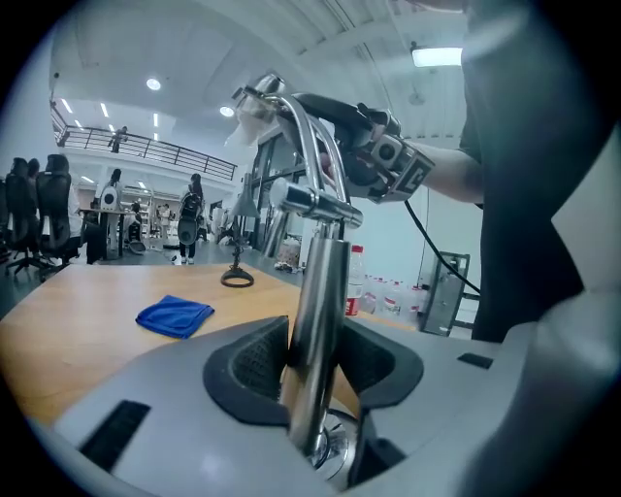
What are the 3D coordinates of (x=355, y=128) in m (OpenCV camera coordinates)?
(0.054, -0.144, 0.146)

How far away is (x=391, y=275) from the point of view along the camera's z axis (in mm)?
2235

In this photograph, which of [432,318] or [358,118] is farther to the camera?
[432,318]

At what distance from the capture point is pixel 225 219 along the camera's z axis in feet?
16.271

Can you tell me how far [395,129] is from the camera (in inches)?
5.37

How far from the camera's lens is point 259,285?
1.974 ft

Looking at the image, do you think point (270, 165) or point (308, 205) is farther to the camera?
point (270, 165)

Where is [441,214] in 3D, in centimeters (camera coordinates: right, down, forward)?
(211.8, -53.8, 189.0)

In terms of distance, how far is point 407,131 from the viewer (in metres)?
1.772

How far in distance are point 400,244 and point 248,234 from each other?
4.530 metres

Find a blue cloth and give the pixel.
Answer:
(176,314)

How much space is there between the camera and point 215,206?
208.37 inches

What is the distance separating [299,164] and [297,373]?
445.7 cm

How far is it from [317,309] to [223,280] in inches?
23.76

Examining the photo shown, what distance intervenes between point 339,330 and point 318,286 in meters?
0.033

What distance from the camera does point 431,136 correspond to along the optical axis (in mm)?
1681

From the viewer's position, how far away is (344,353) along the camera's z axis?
0.085 meters
